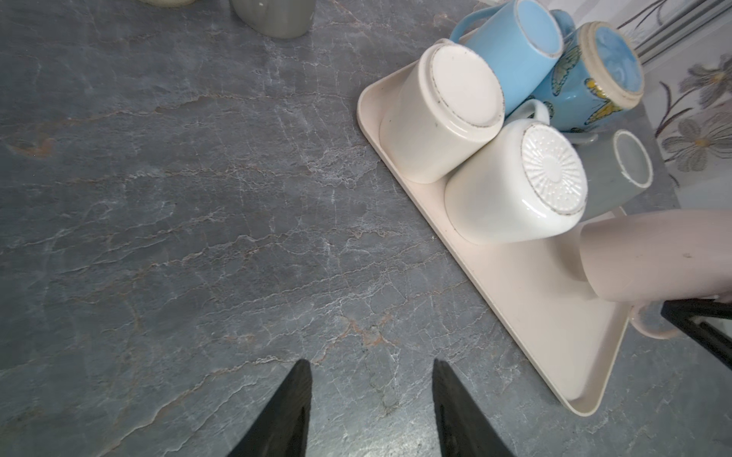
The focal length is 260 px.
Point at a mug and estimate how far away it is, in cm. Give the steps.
Position in the image: (443, 118)
Endpoints: (409, 74), (472, 154)
Apparent span = √((472 - 409)² + (154 - 74)²) = 102 px
Real span ≈ 7.3 cm
Depth = focal length · real span / apparent span = 260 · 7.3 / 102 = 18.6 cm
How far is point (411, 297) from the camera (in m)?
0.23
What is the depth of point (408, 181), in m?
0.25
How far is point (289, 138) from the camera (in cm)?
21.9
